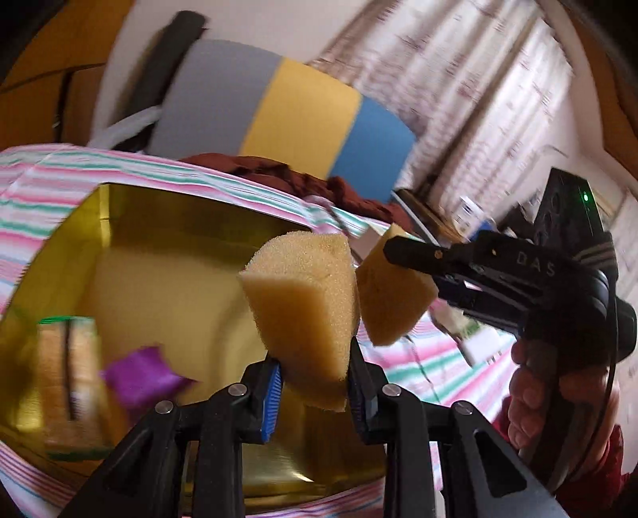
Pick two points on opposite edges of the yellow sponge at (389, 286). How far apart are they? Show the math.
Real span ≈ 6.2 cm
Edge pixels: (370, 252), (412, 328)
Span in the image = √((412 − 370)² + (328 − 252)²) = 87 px
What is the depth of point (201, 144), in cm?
76.4
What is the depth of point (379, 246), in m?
0.174
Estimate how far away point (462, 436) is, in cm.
4.8
